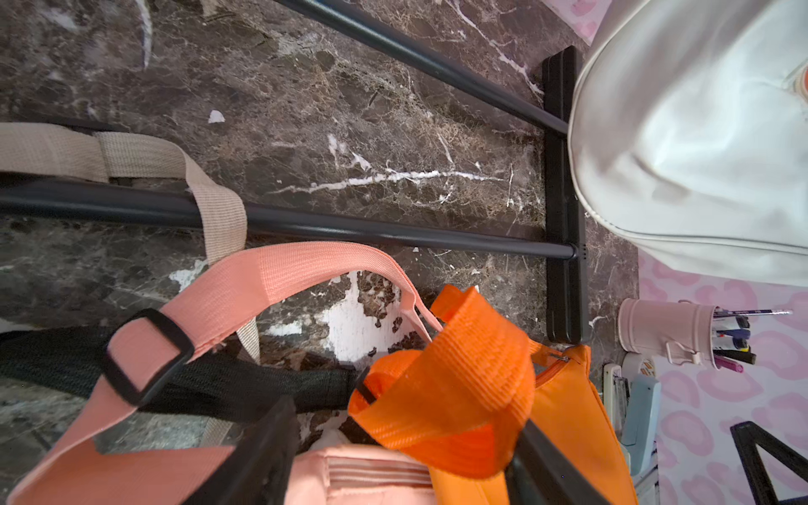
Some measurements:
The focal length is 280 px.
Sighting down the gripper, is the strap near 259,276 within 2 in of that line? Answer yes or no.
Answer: No
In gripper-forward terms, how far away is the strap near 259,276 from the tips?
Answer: Approximately 8 cm.
